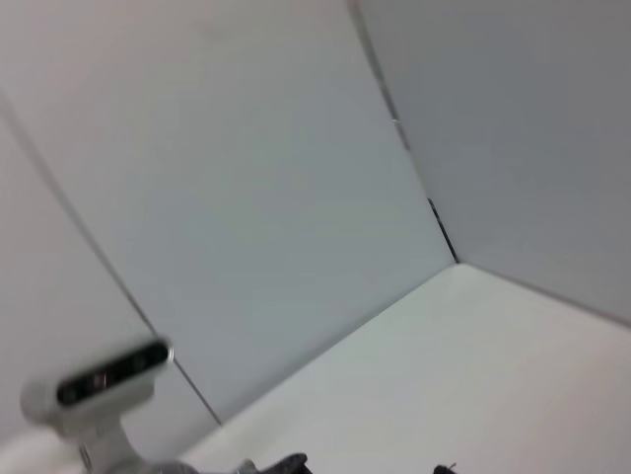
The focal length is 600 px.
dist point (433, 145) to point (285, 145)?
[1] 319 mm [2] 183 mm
2
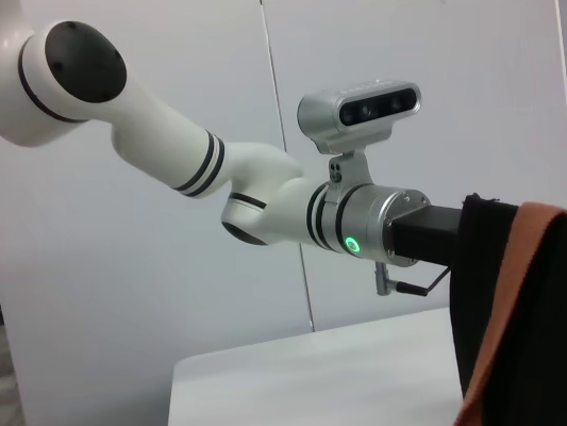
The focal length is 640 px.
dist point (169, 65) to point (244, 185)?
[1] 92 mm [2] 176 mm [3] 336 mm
3
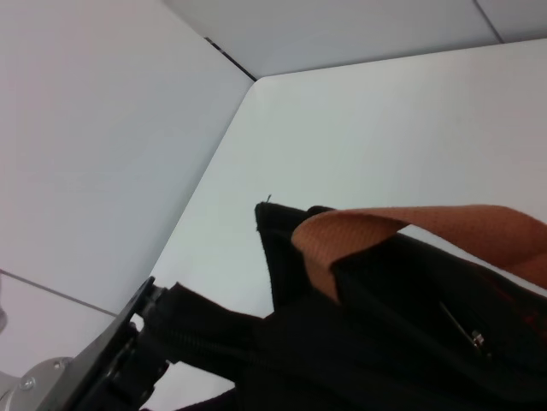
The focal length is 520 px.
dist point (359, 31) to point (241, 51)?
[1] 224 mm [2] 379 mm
1
